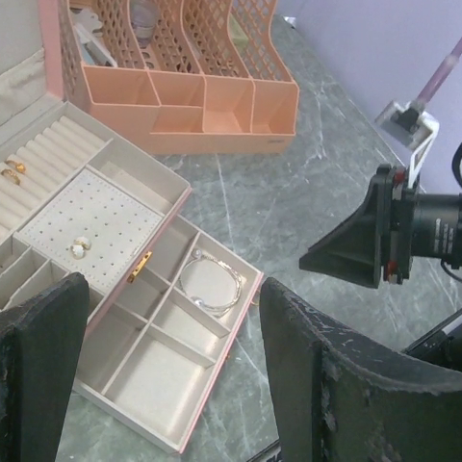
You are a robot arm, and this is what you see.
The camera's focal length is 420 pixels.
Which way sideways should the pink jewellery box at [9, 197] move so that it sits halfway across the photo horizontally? Right.
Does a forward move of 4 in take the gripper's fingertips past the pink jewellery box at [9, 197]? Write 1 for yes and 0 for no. 0
